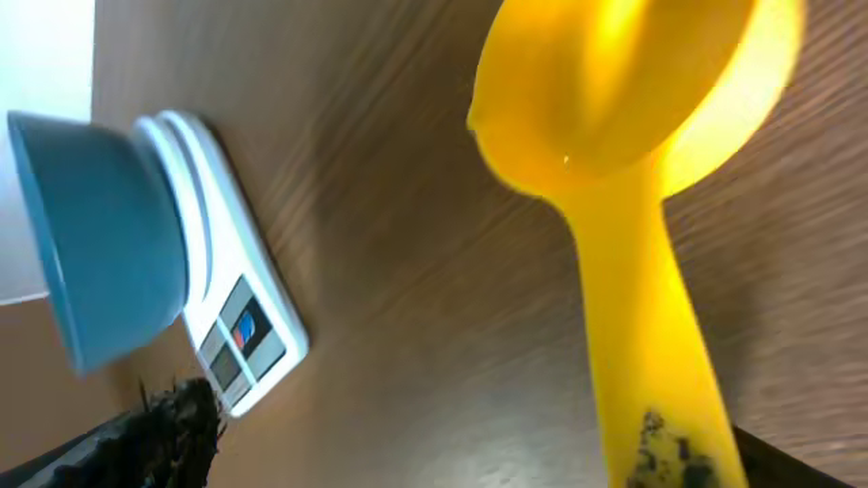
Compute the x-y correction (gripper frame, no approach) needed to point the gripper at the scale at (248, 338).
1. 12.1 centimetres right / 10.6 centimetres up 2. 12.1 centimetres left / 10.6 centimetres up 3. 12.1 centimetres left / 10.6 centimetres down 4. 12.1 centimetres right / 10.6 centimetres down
3
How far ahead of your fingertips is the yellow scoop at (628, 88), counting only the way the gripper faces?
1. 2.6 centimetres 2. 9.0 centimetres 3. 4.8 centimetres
3
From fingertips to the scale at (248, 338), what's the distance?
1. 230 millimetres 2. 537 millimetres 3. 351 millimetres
1
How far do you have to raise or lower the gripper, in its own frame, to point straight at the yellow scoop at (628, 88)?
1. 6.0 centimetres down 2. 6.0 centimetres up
2
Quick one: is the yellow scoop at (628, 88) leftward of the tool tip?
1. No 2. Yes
1
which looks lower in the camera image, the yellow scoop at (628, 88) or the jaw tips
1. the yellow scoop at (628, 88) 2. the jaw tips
2
